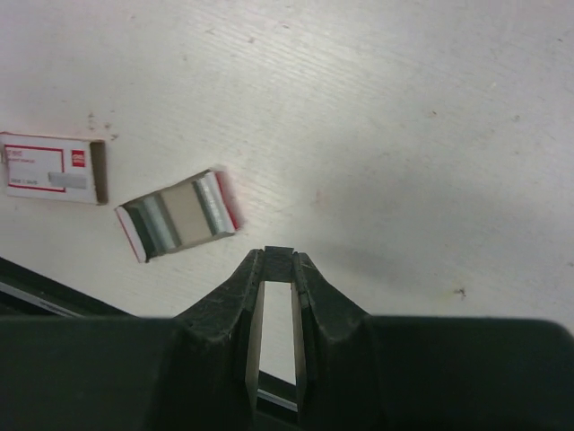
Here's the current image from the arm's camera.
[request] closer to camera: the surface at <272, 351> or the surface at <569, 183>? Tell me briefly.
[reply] The surface at <569, 183>, I think.
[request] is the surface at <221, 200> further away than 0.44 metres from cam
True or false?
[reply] False
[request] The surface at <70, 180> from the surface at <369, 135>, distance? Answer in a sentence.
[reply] That's roughly 0.180 metres.
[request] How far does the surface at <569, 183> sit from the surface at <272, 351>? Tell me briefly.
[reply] 0.200 metres or so.
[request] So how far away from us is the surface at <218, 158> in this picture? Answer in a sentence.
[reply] I'd say 0.210 metres.
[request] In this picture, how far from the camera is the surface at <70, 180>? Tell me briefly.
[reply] About 0.213 metres.
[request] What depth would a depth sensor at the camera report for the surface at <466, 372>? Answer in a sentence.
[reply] It's 0.030 metres away.
